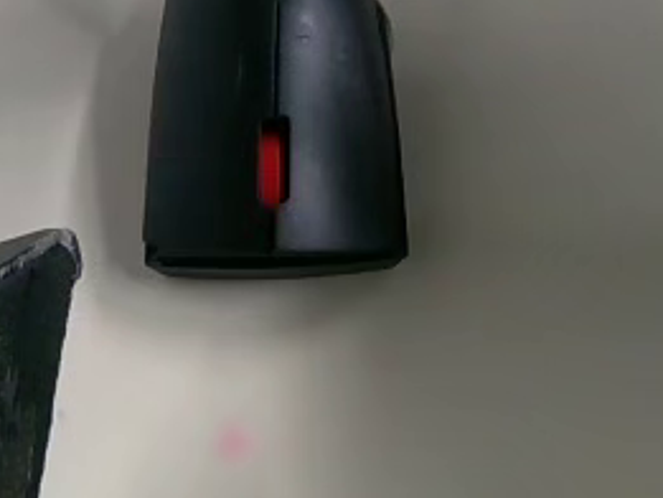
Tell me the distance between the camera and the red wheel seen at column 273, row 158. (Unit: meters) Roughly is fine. 0.21 meters
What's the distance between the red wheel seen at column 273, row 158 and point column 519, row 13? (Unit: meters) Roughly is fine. 0.10 meters
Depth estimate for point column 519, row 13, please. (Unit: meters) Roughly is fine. 0.28 meters
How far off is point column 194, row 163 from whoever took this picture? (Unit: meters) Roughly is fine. 0.22 meters
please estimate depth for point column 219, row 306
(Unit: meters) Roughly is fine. 0.22 meters
